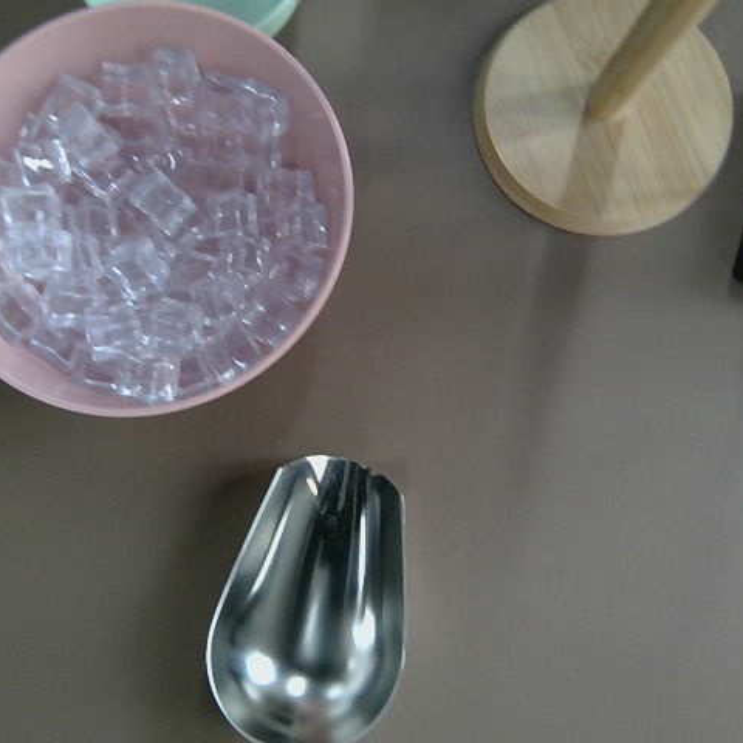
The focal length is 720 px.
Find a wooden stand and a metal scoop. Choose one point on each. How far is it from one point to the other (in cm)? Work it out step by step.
Wooden stand: at (606, 115), depth ≈ 41.1 cm
Metal scoop: at (308, 621), depth ≈ 36.9 cm
Difference in the image plane ≈ 32.3 cm
Depth difference = 41.1 - 36.9 = 4.2 cm
Total distance = sqrt(difference in the image plane^2 + depth difference^2) = sqrt(32.3^2 + 4.2^2) = 32.6 cm
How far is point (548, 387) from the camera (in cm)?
40.9
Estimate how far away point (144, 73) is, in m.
0.369
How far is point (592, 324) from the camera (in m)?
0.413
